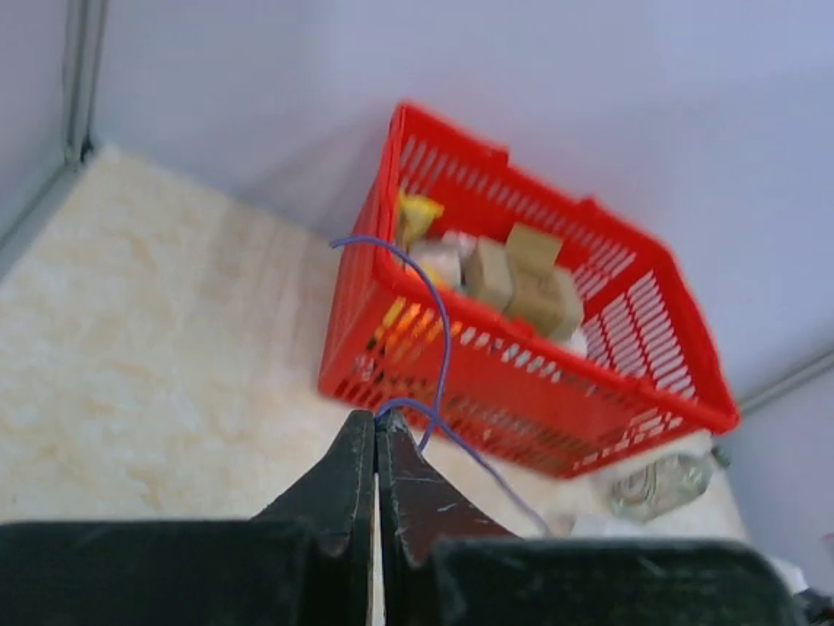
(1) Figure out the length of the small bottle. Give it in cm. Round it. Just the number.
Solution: 17
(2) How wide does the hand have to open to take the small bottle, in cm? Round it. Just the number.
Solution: 6
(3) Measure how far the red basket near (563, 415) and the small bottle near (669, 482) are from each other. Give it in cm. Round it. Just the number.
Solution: 21
